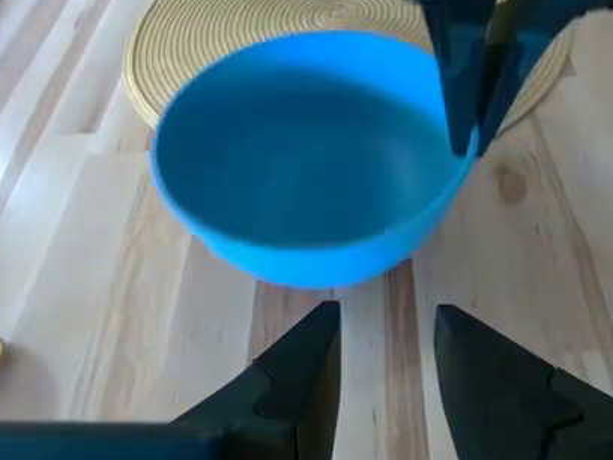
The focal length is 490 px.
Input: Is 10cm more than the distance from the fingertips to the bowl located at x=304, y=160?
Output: no
